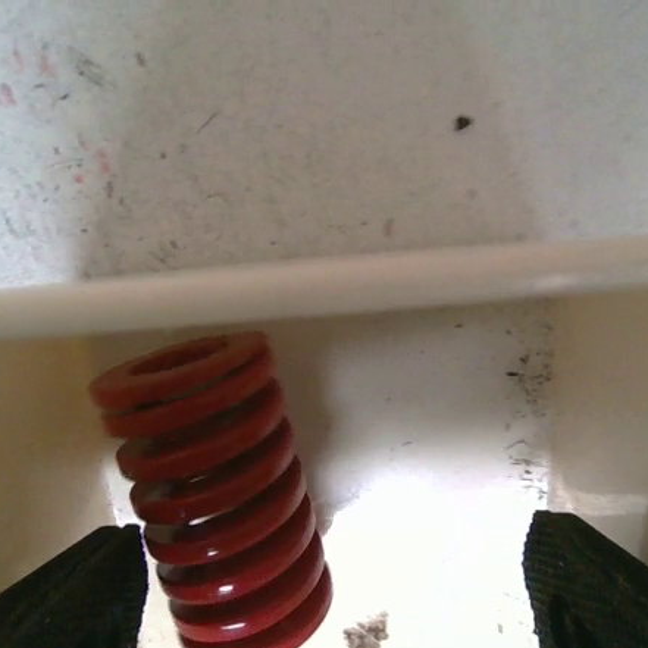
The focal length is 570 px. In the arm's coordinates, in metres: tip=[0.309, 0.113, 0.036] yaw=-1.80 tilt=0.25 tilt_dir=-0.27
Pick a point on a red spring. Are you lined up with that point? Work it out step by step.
Red spring: pixel (209, 459)
Spot straight below the gripper: (326, 528)
Offset right in the picture ~ -0.017 m
Offset up in the picture ~ 0.017 m
Picture right, in the arm's axes = (cos(yaw), sin(yaw)) = (cos(-1.80), sin(-1.80)) = (-0.227, -0.974)
Picture up, in the arm's axes = (-sin(yaw), cos(yaw)) = (0.974, -0.227)
Move = offset right * picture right + offset up * picture up = -0.017 * (-0.227, -0.974) + 0.017 * (0.974, -0.227) = (0.020, 0.013) m
Target = tip + move = (0.309, 0.113) + (0.020, 0.013) = (0.329, 0.126) m
Distance to move = sqrt(0.020**2 + 0.013**2) = 0.024 m
Lined up (within 0.02 m)? 0.024 >= 0.02, so no
